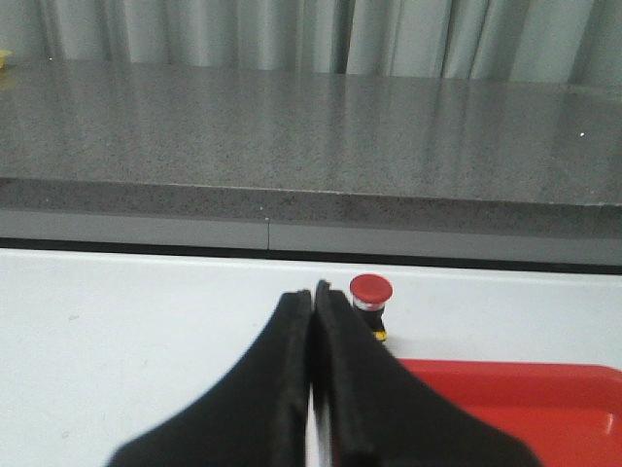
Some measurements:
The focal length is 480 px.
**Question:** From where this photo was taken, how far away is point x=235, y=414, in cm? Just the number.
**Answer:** 6.8

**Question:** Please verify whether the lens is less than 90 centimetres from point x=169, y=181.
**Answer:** yes

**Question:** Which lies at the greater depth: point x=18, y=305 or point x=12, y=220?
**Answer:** point x=12, y=220

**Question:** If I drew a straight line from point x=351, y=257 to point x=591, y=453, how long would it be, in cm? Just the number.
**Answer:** 31.6

